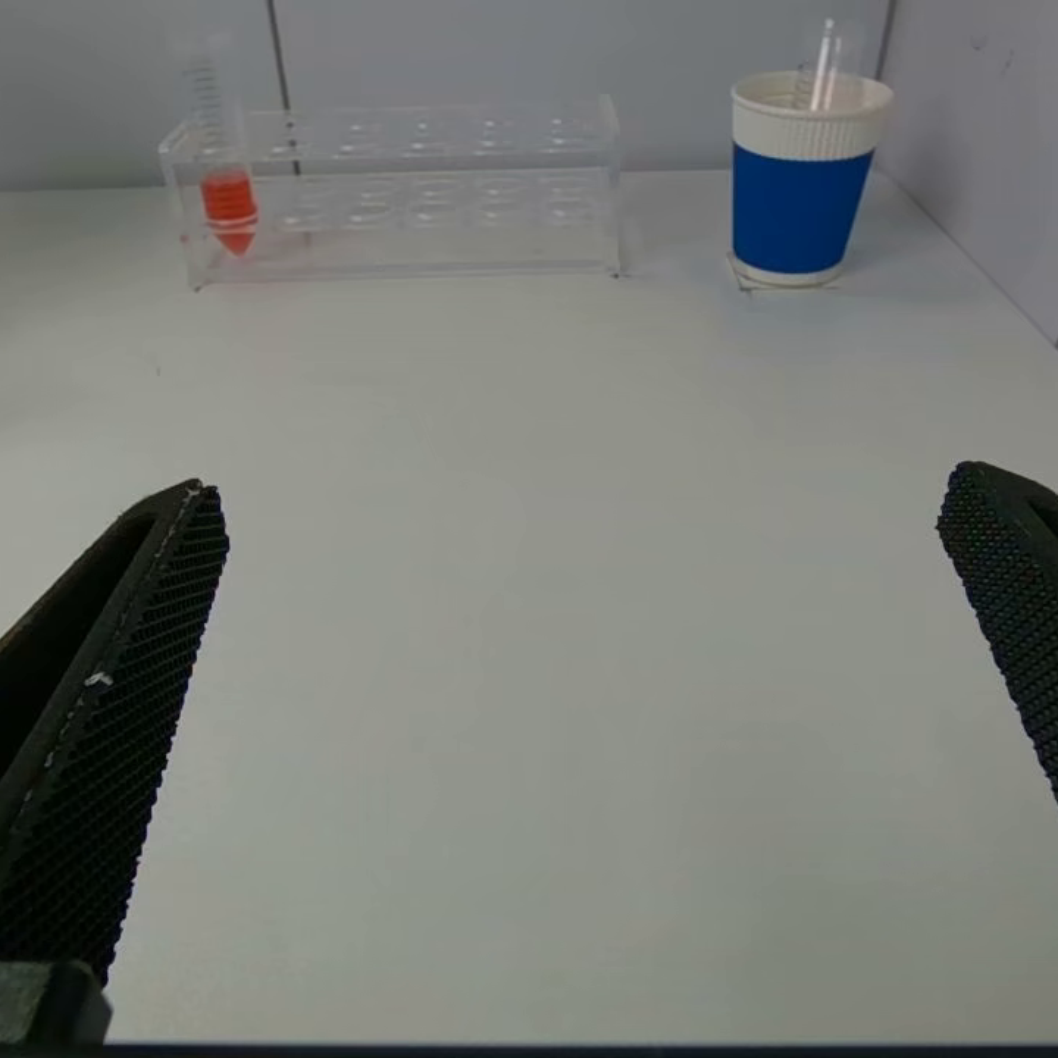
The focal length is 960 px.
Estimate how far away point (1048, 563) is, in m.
0.10
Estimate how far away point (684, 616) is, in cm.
31.0
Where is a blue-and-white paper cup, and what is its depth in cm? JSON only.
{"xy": [800, 149], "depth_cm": 45.0}
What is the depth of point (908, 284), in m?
0.50
